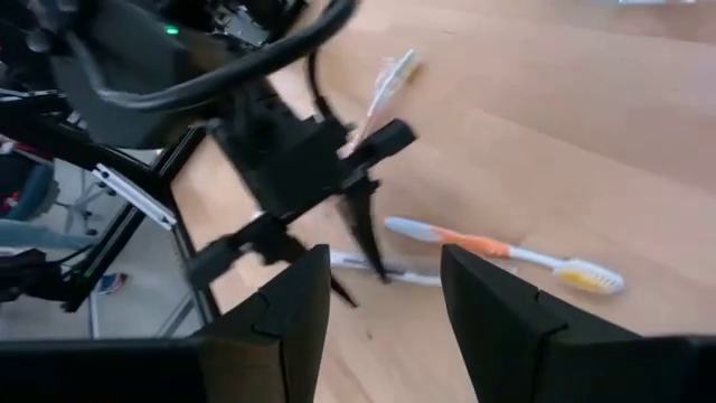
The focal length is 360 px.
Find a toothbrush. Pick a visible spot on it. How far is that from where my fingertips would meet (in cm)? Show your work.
Where the fingertips would meet: pixel (391, 260), depth ≈ 10.9 cm
Toothbrush: pixel (590, 278), depth ≈ 21.6 cm
Forward = object depth - fingertip depth = 21.6 - 10.9 = 10.7 cm
Right of the fingertips ≈ 13.0 cm
Down from the fingertips ≈ 2.9 cm
Distance = √(forward² + right² + down²) = √(10.7² + 13.0² + 2.9²) = 17.1 cm
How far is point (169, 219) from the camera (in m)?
0.57
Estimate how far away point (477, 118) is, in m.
0.31
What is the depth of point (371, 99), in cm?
40.7
